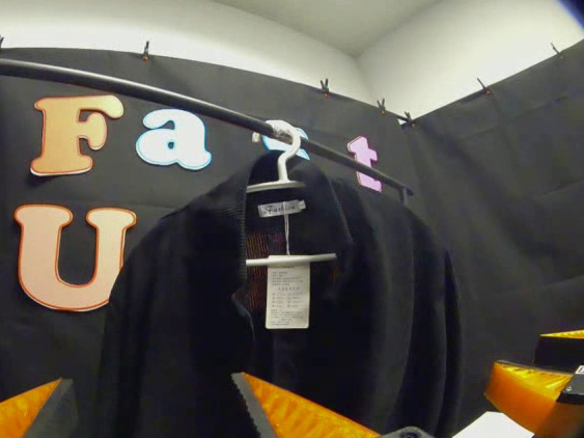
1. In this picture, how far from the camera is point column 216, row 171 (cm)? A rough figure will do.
98 cm
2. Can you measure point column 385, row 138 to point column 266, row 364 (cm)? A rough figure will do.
125 cm
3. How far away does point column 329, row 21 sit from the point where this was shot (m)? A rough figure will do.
2.12 m
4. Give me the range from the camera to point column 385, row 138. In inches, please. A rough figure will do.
54 in
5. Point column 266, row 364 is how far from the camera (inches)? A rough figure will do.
13 in
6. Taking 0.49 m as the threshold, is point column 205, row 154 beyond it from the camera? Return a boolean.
true
